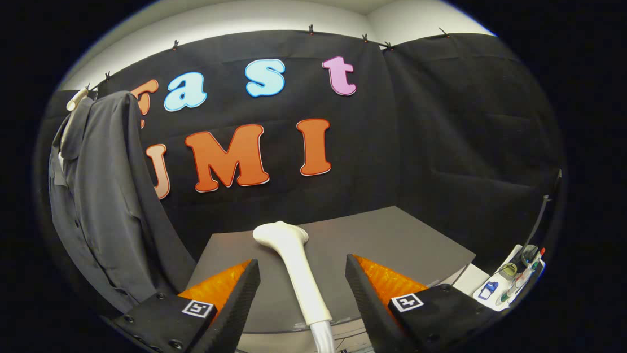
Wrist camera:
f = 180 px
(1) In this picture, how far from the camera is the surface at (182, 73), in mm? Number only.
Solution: 620
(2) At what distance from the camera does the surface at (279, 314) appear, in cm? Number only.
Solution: 17
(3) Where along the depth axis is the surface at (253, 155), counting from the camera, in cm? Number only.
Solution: 83
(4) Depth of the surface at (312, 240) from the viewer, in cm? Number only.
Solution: 35
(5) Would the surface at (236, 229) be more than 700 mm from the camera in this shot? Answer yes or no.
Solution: Yes
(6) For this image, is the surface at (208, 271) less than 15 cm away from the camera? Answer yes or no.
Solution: No
